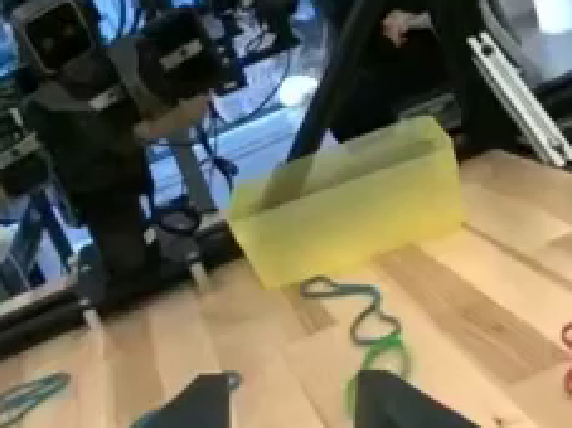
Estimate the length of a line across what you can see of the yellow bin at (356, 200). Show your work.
Real size ≈ 18.0 cm
Edges: (240, 246), (457, 164)
Size in the image = √((457 − 240)² + (246 − 164)²) = 232 px
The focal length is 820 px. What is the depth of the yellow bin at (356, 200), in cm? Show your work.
Depth = focal length × real size ÷ size in the image = 820 × 18.0 ÷ 232 = 63.6 cm
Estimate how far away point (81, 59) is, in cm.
59.8
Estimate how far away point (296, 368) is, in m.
0.54
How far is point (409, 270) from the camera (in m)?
0.61
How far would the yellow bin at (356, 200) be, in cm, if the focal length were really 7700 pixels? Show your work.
Depth = focal length × real size ÷ size in the image = 7700 × 18.0 ÷ 232 = 597.4 cm
